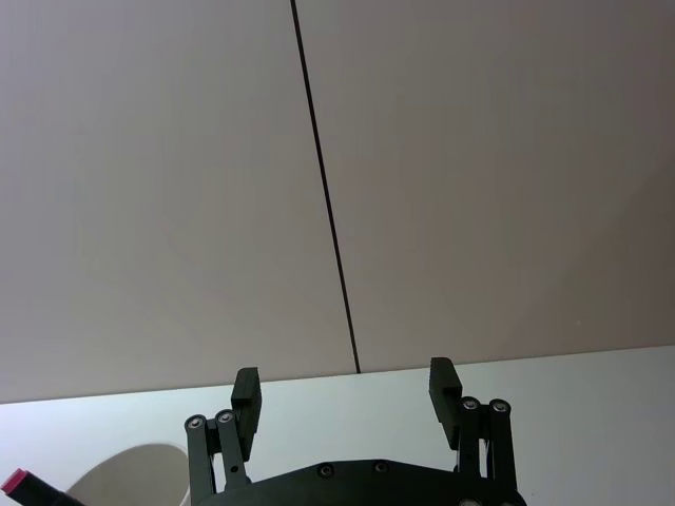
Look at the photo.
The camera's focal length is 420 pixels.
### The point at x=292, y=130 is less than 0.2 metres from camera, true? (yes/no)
no

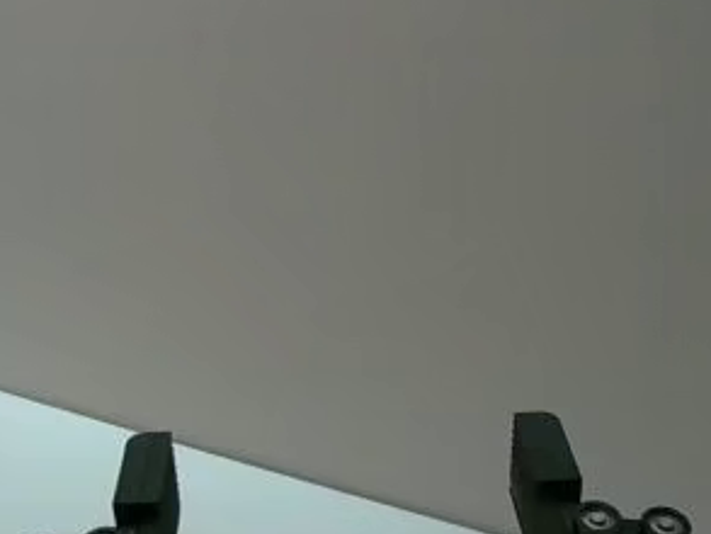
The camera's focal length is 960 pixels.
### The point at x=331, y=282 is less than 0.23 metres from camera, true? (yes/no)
no

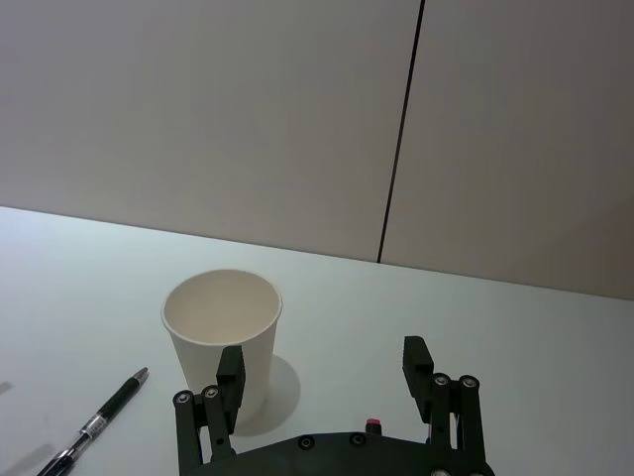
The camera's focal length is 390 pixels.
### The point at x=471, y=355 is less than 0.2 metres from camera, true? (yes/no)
no

